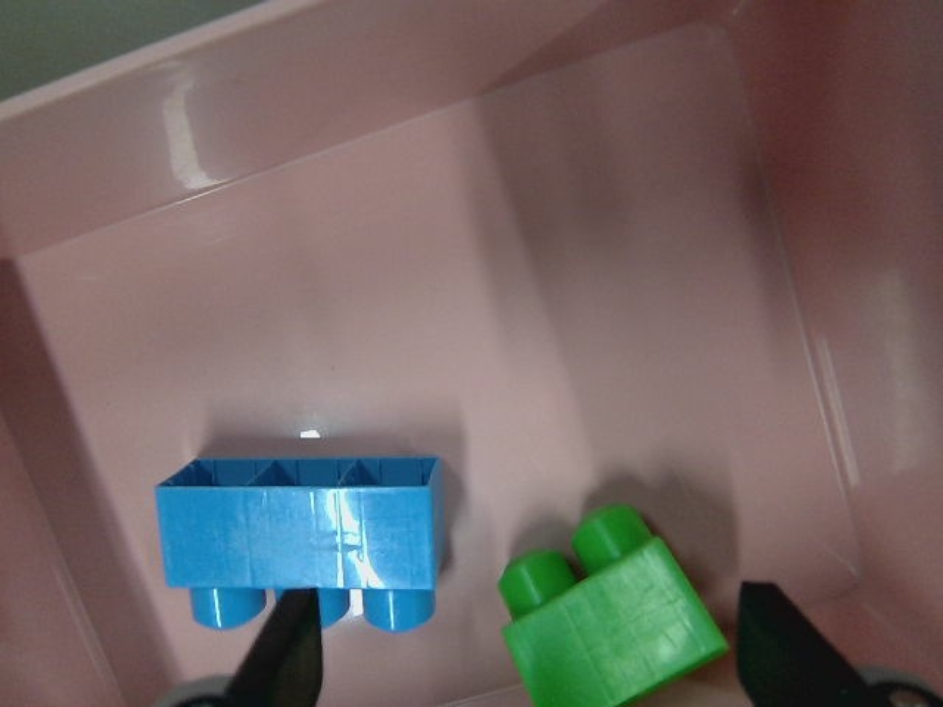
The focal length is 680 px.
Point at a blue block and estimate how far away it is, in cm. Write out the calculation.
Location: (251, 526)
Edges: (163, 545), (441, 544)
Apparent span = √((441 − 163)² + (545 − 544)²) = 278 px
Real span ≈ 9.6 cm
Depth = focal length × real span / apparent span = 680 × 9.6 / 278 = 23.5 cm
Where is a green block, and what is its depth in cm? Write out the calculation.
Location: (597, 641)
Edges: (515, 660), (681, 571)
Apparent span = √((681 − 515)² + (660 − 571)²) = 188 px
Real span ≈ 6.5 cm
Depth = focal length × real span / apparent span = 680 × 6.5 / 188 = 23.5 cm
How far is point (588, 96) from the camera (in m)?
0.237
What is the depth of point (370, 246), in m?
0.247
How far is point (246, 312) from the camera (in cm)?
25.3
